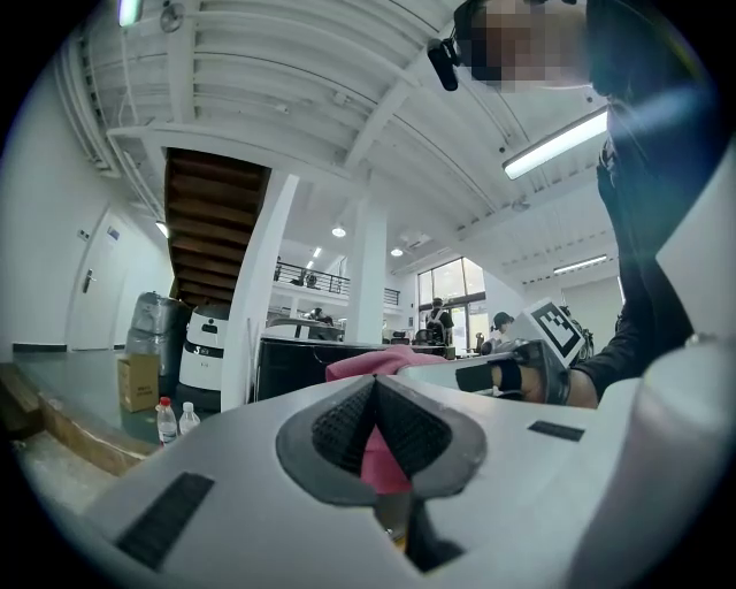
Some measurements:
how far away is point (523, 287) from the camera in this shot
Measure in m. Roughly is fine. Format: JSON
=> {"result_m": 4.2}
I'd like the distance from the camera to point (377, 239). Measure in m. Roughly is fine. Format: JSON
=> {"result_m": 1.5}
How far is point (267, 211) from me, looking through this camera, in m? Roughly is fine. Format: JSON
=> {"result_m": 1.3}
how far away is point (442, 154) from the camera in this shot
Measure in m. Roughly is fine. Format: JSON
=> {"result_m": 1.4}
